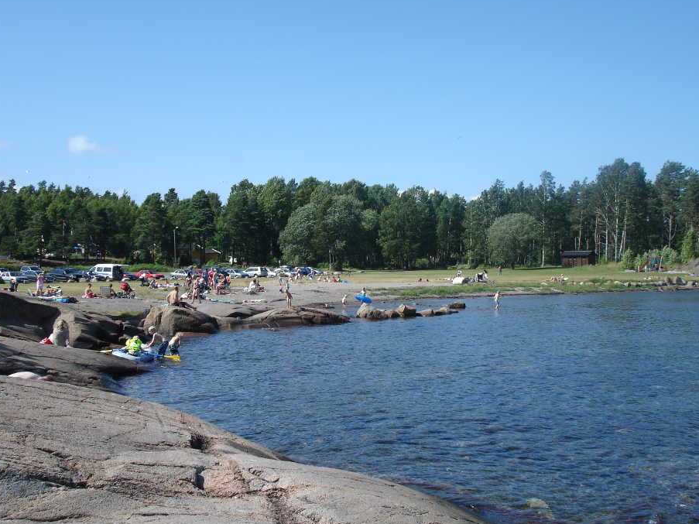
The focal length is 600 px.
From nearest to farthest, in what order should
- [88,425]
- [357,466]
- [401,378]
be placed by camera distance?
[88,425], [357,466], [401,378]

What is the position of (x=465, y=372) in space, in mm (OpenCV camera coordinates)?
(5036, 4815, 26011)

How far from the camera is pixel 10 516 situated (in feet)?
23.1

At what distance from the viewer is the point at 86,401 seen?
12.3m

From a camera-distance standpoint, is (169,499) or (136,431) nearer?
(169,499)

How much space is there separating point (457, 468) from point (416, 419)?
417 centimetres

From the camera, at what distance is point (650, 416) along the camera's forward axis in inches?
738

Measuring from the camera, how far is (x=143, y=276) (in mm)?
72659

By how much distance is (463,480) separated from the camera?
43.3 ft

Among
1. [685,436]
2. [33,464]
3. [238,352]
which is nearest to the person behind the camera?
[33,464]

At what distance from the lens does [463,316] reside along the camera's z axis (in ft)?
168

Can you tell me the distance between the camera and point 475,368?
88.2 feet

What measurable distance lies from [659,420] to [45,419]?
16.8 metres

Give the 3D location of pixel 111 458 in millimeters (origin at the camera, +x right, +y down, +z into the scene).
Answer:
(-3741, 3087, 9317)

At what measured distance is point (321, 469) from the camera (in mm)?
11315

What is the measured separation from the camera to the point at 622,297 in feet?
227

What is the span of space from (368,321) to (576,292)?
126 feet

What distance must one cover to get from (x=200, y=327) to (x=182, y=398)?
59.5ft

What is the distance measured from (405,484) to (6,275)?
5947 cm

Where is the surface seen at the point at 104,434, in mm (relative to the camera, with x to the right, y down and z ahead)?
(-4322, 3043, 10458)

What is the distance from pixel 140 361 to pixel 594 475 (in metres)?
20.5

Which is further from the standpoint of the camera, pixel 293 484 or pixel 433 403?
pixel 433 403

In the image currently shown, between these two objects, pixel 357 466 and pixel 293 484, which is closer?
pixel 293 484
